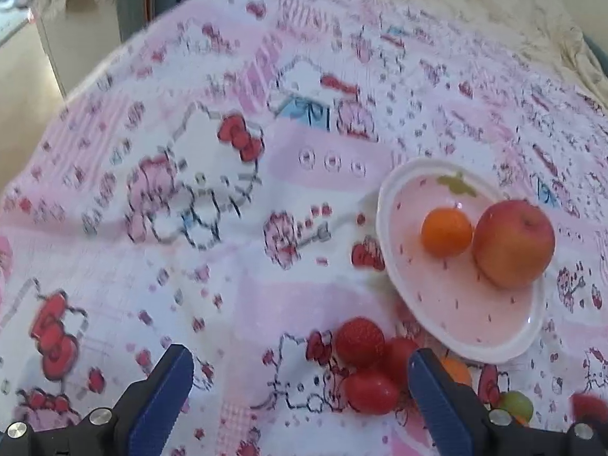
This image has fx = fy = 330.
**Is the breadth of the strawberry @ <360, 341> smaller than 5.6 cm?
(1) Yes
(2) No**
(1) Yes

**Which has more distance from the camera: the small orange @ <448, 229> or the strawberry @ <360, 341>?
(1) the strawberry
(2) the small orange**
(2) the small orange

**In the actual world, the red apple @ <515, 234> is how far from the pink plate @ <482, 322>?
(1) 8 cm
(2) 4 cm**
(1) 8 cm

